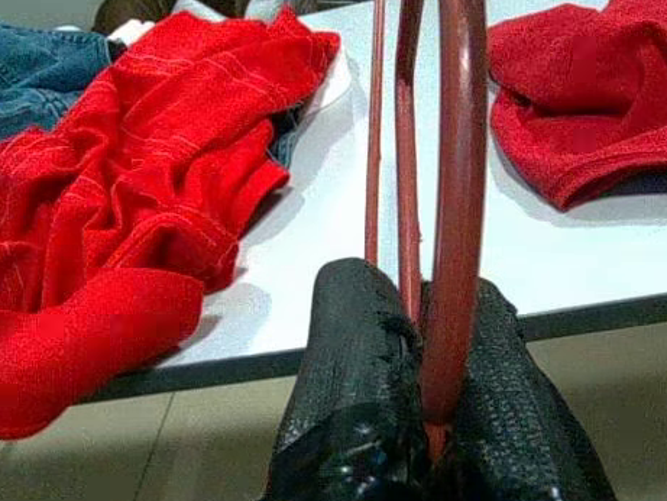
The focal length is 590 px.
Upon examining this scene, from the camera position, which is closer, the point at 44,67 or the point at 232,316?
the point at 232,316

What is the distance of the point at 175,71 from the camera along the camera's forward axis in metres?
0.398

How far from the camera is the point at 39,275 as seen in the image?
295 mm

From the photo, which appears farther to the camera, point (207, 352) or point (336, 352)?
point (207, 352)

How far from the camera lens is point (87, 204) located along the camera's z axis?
0.297 metres

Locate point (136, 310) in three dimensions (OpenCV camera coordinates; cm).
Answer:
(-8.1, 2.4, 24.4)

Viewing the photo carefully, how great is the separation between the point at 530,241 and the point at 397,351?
223mm

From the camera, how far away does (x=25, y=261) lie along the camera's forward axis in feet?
0.974

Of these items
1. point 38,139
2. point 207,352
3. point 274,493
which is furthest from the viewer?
point 38,139

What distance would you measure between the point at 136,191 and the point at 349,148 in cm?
15.8

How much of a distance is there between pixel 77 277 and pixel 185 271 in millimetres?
54

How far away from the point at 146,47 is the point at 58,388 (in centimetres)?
28.3

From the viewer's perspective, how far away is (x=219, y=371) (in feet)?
0.844

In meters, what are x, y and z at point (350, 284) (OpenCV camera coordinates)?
(0.002, 0.005, 0.084)

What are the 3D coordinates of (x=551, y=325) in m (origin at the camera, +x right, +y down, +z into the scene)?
(0.090, 0.030, 0.236)

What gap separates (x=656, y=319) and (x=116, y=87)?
1.128 ft

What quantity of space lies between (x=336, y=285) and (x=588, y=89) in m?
0.307

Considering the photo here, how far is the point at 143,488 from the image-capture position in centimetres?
106.0

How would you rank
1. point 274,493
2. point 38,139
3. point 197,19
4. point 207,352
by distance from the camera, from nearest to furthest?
1. point 274,493
2. point 207,352
3. point 38,139
4. point 197,19

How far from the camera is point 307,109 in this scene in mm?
482

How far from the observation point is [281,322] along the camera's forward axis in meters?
0.268

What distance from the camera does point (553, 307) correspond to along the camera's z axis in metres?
0.236

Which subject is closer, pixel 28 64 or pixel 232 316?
pixel 232 316
